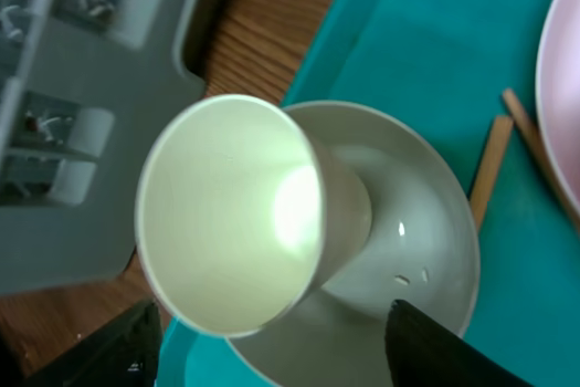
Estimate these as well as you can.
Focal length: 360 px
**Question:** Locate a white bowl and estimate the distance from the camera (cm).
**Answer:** (420, 243), 16.7 cm

